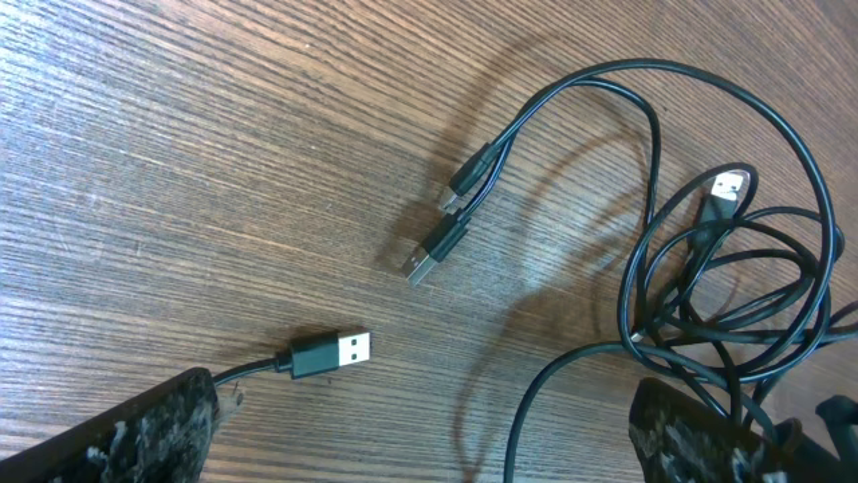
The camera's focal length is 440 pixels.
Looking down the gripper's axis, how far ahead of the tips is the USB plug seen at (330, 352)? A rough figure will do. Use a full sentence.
Measured along the approach axis, the fingertips are short of the USB plug seen at (330, 352) by 5 cm.

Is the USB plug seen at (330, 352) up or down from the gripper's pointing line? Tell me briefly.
Go down.

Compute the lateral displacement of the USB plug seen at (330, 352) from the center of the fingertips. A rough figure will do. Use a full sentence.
The TCP must translate sideways to align with the USB plug seen at (330, 352), by 4 cm to the left.

